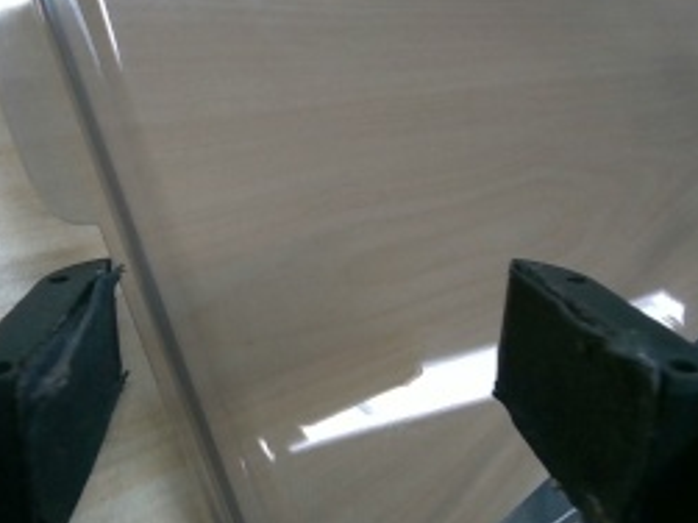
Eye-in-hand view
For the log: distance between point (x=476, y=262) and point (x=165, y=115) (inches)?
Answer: approx. 3.8 in
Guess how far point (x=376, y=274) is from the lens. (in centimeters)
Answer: approx. 15.1 cm
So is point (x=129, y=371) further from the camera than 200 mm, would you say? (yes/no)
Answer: no
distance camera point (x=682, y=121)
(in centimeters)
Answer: approx. 32.5 cm
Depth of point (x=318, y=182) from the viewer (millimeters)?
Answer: approx. 150 mm
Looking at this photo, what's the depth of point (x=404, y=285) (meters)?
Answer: approx. 0.157 m
